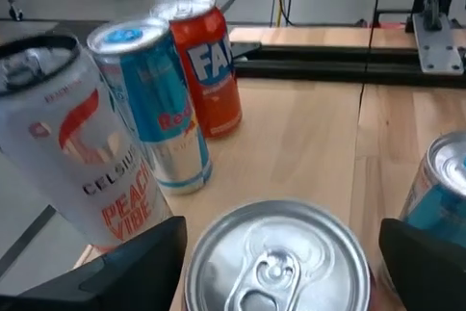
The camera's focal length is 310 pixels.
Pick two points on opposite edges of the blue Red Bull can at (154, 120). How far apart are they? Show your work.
Real span ~ 13.6 cm
Edge pixels: (124, 21), (177, 194)
Span in pixels = sqrt((177 - 124)**2 + (194 - 21)**2) = 181 px
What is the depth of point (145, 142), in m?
0.232
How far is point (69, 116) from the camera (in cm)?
13.3
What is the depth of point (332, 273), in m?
0.090
